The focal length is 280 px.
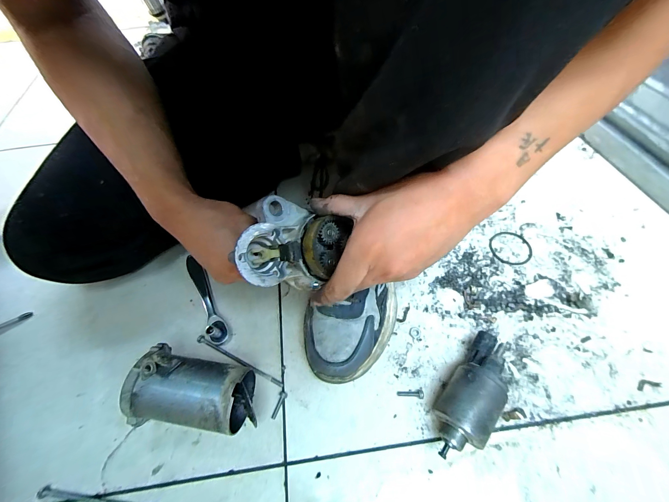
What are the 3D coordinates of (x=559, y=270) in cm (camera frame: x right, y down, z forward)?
(31.8, 2.7, 39.8)

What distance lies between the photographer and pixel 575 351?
13.47 inches

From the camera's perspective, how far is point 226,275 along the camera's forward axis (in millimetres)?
279

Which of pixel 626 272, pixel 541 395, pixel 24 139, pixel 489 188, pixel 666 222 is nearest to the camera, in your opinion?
pixel 489 188

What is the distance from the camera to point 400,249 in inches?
7.69

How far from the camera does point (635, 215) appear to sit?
443 mm

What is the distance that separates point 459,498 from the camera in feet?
0.907

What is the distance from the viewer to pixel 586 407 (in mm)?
312

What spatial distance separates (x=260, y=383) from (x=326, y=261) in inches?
7.48

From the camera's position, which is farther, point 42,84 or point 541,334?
point 42,84

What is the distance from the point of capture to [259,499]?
283mm

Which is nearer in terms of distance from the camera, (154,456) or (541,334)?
(154,456)

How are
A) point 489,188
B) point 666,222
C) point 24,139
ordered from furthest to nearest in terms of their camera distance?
point 24,139, point 666,222, point 489,188

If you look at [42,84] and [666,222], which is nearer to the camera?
[666,222]

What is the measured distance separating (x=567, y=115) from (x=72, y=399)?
1.811 ft

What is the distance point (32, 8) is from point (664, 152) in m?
0.791

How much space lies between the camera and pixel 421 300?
0.385 meters

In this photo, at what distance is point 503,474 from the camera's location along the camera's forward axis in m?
0.286

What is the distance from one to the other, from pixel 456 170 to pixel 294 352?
11.04 inches

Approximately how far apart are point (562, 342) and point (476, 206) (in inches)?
10.88

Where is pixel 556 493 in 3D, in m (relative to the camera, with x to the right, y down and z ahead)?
(0.216, 0.237, 0.276)

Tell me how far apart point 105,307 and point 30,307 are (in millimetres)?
100

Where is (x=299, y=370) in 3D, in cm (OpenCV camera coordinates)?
(-4.3, 14.7, 34.6)
